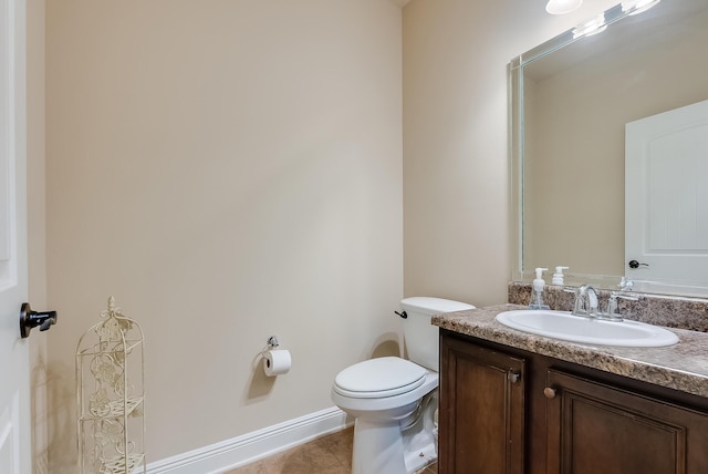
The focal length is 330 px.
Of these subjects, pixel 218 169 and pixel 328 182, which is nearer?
pixel 218 169

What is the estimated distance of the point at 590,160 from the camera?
4.54ft

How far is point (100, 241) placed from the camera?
137cm

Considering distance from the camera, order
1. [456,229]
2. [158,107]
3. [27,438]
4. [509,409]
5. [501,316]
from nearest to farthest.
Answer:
[27,438] < [509,409] < [501,316] < [158,107] < [456,229]

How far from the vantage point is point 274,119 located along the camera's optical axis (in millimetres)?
1789

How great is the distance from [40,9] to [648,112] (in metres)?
2.26

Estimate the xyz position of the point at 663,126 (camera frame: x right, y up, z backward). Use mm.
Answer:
(1107, 394, -1177)

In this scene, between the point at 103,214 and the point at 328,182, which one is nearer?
the point at 103,214

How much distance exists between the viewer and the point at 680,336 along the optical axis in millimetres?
987

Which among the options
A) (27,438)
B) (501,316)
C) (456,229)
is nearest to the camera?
(27,438)

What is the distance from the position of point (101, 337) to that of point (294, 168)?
1157mm

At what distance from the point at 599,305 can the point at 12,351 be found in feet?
5.53

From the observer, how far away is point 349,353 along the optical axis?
2043 mm

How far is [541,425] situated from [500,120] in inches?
53.6

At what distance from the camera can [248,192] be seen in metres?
1.70

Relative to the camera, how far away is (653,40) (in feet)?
3.93

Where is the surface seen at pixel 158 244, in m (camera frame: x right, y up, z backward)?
(-0.88, -0.03, -1.48)

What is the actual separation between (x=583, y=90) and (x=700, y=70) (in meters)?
0.36

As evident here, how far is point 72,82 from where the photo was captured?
4.31 feet

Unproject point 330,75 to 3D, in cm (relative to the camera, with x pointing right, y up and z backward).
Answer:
(-14, 97, -198)

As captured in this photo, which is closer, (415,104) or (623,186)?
(623,186)

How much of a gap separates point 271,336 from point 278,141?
105 centimetres

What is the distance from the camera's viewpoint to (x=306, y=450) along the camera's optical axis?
1.79 meters
